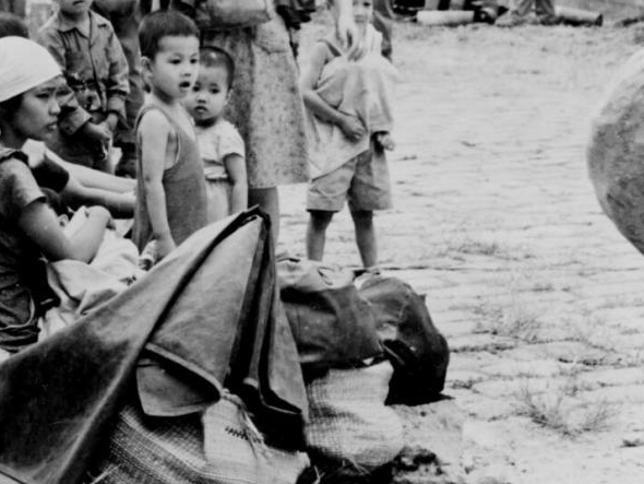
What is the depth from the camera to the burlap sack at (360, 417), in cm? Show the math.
Edges: (355, 367), (355, 475)
Actual size across the line of sight ≈ 30.0 cm
Apparent size = 475 − 367 = 108 px
Focal length ≈ 1660 px
Distance from the camera = focal length × actual size ÷ apparent size = 1660 × 30.0 ÷ 108 = 461.1 cm
